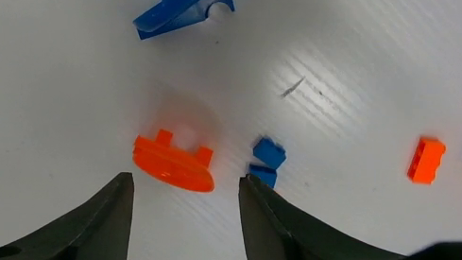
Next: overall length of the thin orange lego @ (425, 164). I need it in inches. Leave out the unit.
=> 1.0
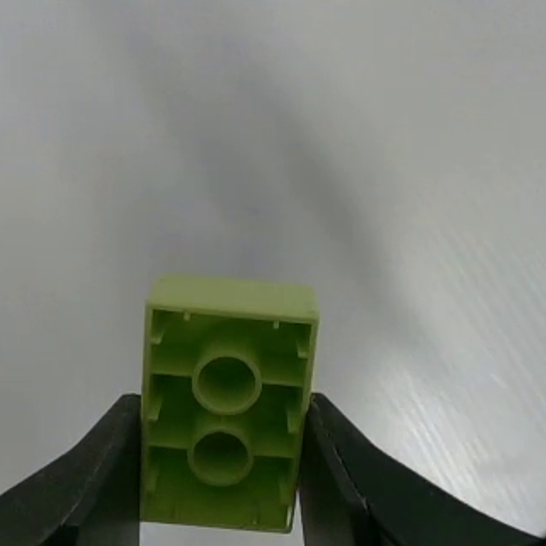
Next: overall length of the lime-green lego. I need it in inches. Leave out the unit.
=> 1.9
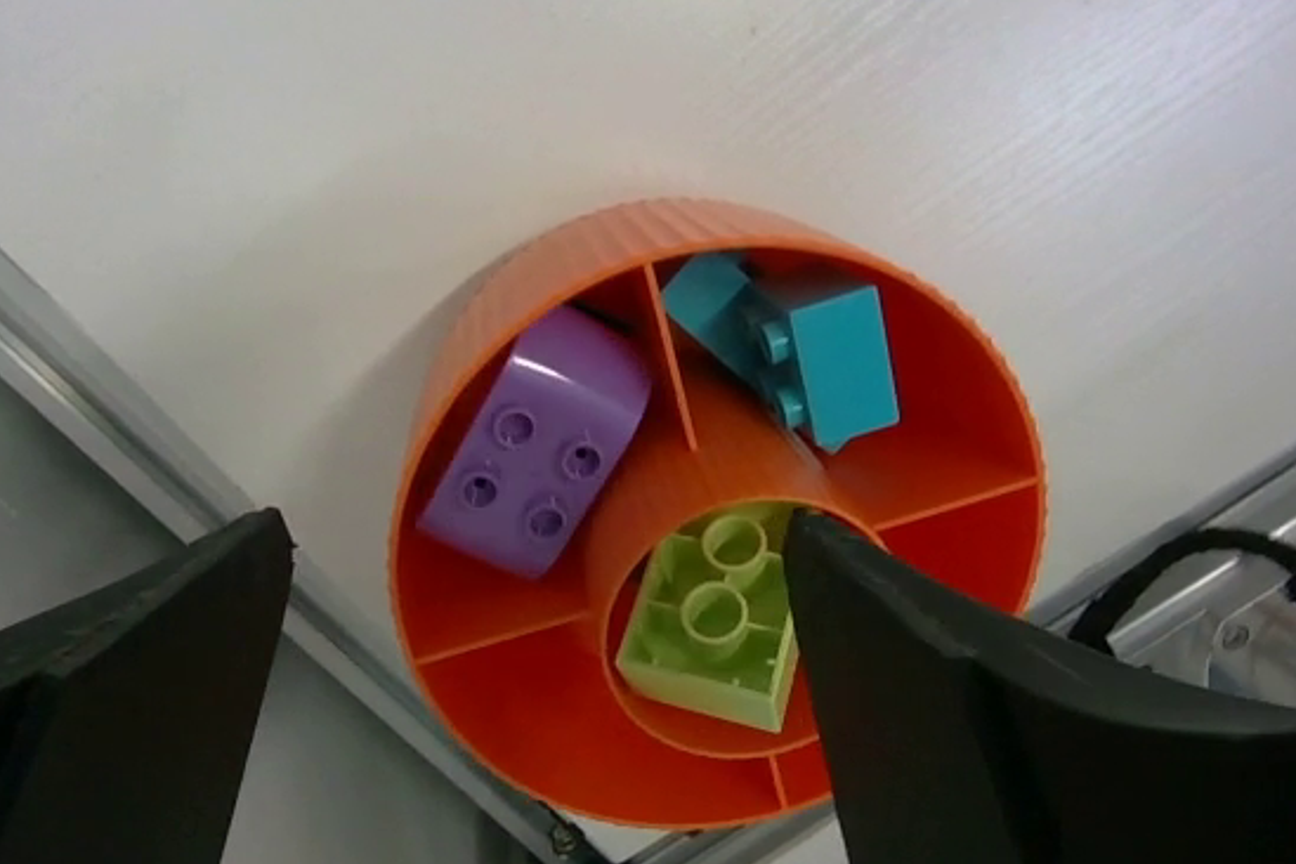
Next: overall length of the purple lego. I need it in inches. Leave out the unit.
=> 2.3
